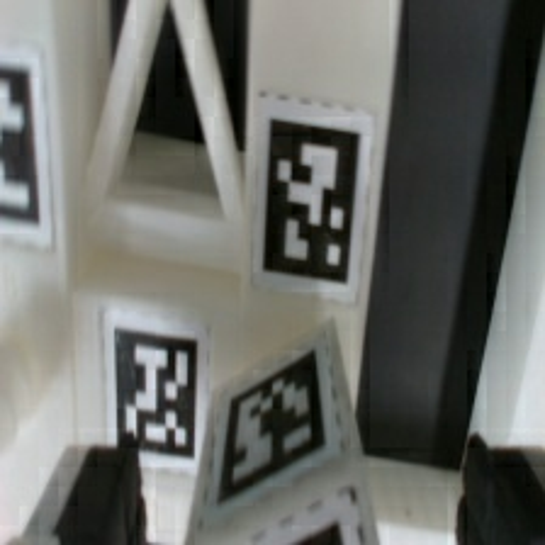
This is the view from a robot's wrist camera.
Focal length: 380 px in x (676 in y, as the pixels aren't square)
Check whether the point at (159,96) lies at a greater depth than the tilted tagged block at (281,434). yes
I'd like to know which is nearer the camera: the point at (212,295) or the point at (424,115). The nearer one is the point at (212,295).
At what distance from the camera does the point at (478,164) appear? Close to 18.6 cm.
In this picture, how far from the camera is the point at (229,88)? 17.8 cm, roughly.
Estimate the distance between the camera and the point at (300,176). Estimated at 7.8 cm.
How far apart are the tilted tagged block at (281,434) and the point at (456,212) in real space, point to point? I'd say 15.6 cm.
